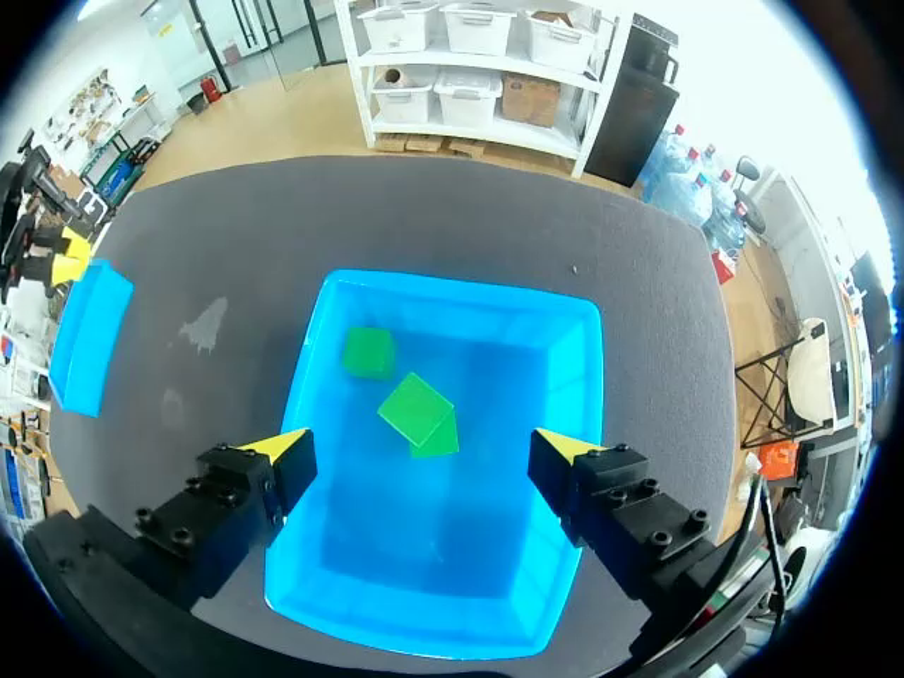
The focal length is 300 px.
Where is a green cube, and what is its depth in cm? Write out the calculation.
Pixel: (369, 356)
Endpoints: (366, 377), (370, 327)
Size in pixels = sqrt((370 - 366)^2 + (377 - 327)^2) = 50 px
Actual size ≈ 3.5 cm
Depth = focal length * actual size / size in pixels = 300 * 3.5 / 50 = 21.0 cm
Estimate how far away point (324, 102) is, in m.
1.73
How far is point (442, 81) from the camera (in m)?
1.02
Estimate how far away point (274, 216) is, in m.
0.30
